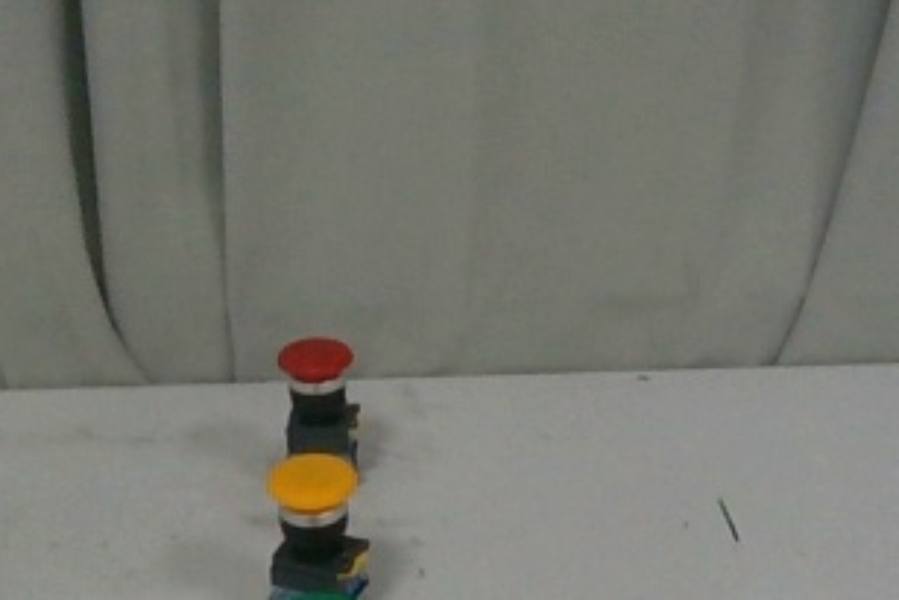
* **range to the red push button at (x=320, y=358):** 58 cm
